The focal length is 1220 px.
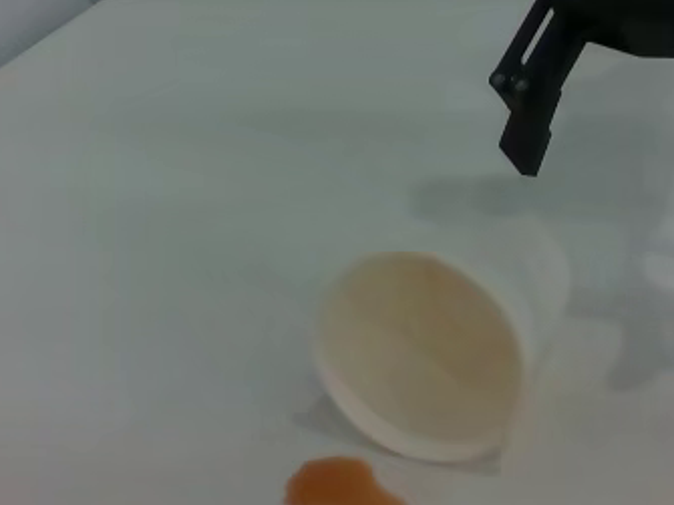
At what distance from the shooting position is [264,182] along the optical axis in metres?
0.608

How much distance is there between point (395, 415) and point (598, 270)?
134mm

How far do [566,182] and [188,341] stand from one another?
0.216 meters

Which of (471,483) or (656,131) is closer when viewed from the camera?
(471,483)

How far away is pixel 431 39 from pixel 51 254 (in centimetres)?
35.1

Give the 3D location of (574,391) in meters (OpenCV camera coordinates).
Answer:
(0.083, 0.048, 0.433)

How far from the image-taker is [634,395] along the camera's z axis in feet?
1.407

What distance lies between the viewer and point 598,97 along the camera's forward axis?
2.265 ft

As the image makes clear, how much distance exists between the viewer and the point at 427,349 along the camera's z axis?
0.436 meters

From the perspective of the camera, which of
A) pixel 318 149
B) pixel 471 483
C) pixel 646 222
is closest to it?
pixel 471 483

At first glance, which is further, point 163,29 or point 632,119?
point 163,29

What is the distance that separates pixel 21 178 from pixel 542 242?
27.1 centimetres

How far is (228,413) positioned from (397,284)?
74 millimetres

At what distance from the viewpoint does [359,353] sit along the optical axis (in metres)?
0.439

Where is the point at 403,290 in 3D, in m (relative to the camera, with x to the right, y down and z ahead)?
(0.023, 0.013, 0.427)

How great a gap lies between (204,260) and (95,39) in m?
0.363

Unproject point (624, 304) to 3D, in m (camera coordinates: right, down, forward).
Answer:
(0.112, 0.020, 0.484)

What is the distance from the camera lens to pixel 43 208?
0.593 metres

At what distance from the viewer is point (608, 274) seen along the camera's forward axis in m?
0.507

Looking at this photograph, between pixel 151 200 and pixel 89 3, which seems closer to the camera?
pixel 151 200

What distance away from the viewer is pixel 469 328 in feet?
1.404

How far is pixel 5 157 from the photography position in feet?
2.139

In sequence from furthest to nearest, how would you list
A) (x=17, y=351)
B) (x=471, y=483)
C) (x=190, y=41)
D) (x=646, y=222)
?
(x=190, y=41)
(x=646, y=222)
(x=17, y=351)
(x=471, y=483)
